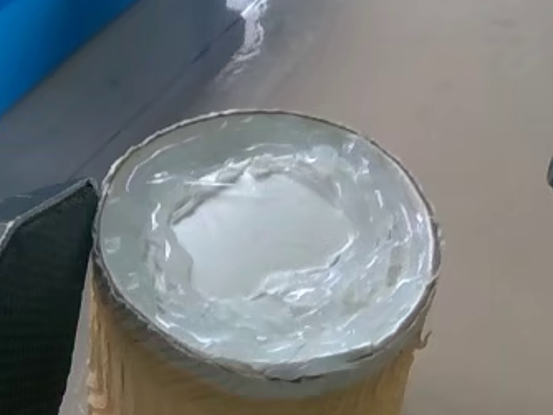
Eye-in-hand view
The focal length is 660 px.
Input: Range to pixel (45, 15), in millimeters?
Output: Depth: 226 millimeters.
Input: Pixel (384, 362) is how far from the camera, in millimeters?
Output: That's 97 millimeters.
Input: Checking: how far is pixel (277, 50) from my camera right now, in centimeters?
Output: It's 27.2 centimeters away.
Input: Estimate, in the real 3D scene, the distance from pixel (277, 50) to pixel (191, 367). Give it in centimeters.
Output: Somewhere around 20.5 centimeters.
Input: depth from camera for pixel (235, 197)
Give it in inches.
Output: It's roughly 4.1 inches from the lens.
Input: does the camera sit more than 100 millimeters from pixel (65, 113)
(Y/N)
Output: Y
